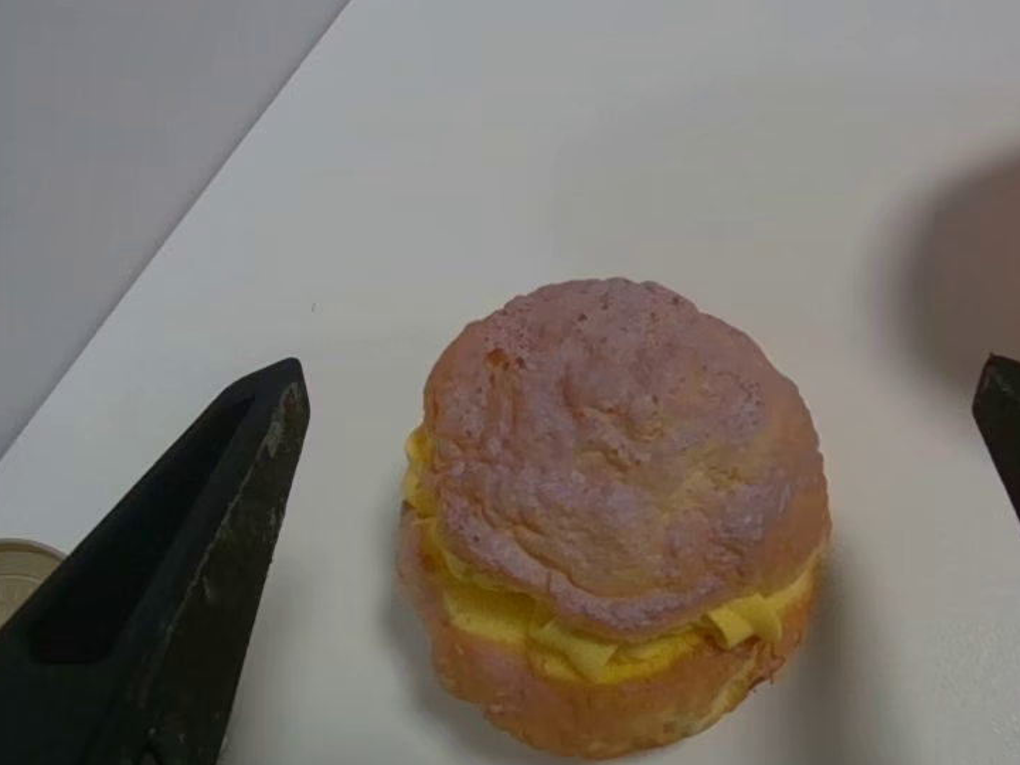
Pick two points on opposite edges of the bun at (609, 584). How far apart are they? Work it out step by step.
Actual span ≈ 7.7 cm
Edge pixels: (594, 760), (637, 282)
Span in the image = √((637 - 594)² + (760 - 282)²) = 480 px
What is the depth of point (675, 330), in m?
0.14
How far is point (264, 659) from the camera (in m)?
0.20
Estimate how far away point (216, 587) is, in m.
0.09
